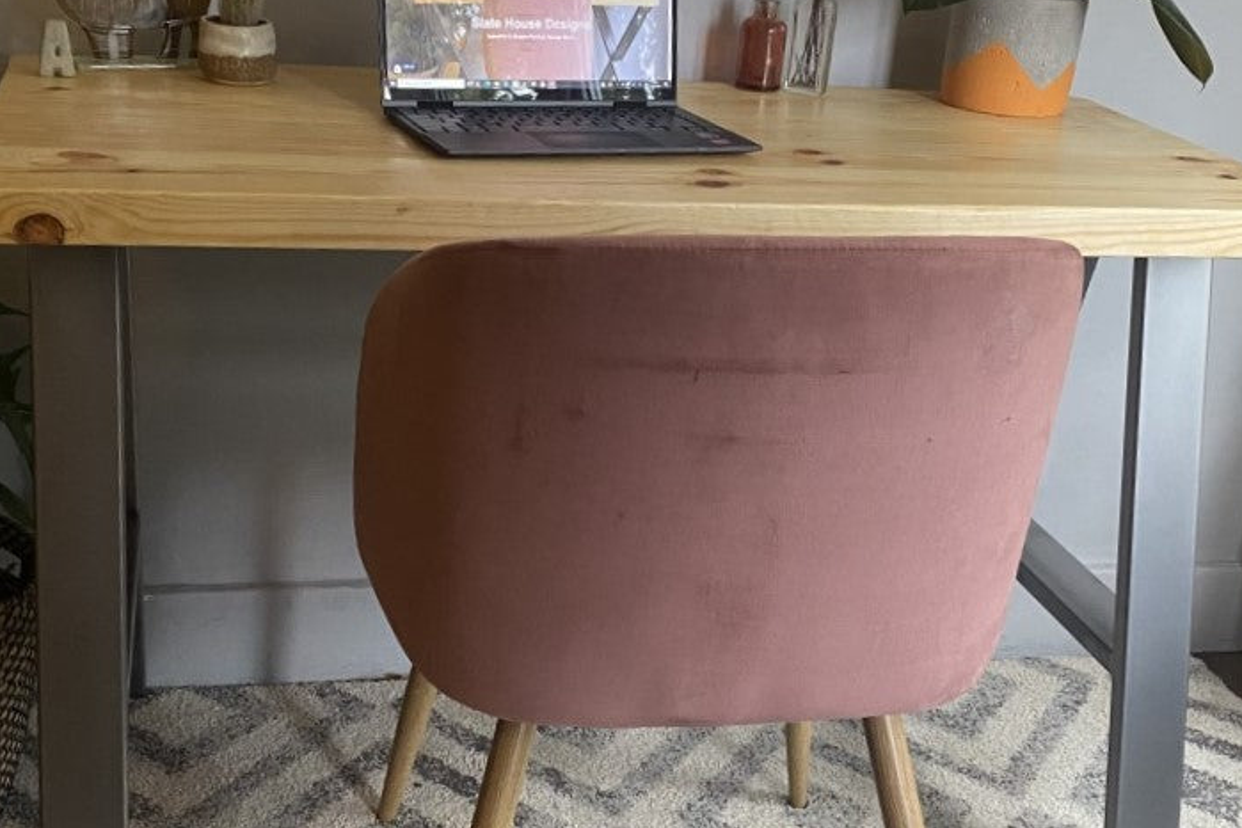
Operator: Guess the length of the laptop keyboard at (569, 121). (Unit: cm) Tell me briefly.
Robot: It's about 29 centimetres long.
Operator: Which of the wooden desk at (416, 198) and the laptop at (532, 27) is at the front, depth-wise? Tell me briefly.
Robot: That's the wooden desk.
